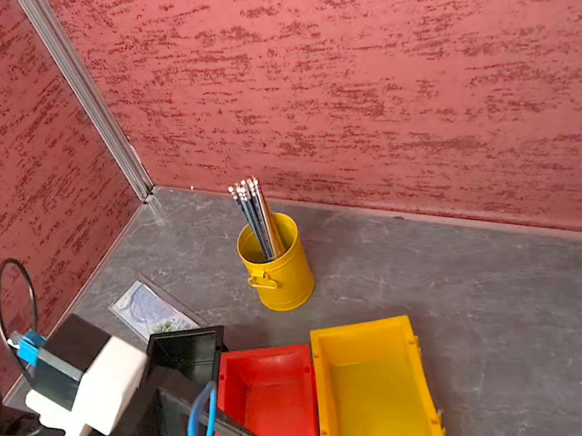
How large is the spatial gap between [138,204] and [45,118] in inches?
12.05

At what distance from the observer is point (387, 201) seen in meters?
0.826

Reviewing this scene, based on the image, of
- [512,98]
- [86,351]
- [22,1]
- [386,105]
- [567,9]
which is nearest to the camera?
[86,351]

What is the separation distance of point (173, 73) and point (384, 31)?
0.363 metres

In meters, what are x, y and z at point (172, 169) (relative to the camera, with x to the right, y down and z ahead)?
(-0.272, -0.104, 0.994)

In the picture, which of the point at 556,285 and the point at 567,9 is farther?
the point at 556,285

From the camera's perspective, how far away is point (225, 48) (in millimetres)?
706

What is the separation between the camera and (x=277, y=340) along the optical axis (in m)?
0.691

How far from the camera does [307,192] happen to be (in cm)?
88.2

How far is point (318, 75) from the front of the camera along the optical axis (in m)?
0.687

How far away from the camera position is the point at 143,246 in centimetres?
90.7

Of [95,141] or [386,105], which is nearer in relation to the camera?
[386,105]

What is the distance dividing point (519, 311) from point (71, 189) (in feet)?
2.638

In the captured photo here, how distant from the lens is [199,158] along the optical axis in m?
0.927

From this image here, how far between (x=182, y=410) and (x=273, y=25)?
0.525 m

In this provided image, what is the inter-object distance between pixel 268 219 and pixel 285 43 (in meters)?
0.236

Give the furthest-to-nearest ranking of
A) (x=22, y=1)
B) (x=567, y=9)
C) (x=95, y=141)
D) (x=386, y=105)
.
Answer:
(x=95, y=141) → (x=22, y=1) → (x=386, y=105) → (x=567, y=9)

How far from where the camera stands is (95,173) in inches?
36.98

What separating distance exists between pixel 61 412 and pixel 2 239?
0.698 meters

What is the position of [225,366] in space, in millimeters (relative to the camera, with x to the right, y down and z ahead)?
(-89, 185, 587)

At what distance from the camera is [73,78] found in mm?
847

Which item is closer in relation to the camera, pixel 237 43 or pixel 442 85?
pixel 442 85

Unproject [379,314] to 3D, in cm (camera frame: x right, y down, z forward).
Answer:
(12.1, 13.1, 68.6)
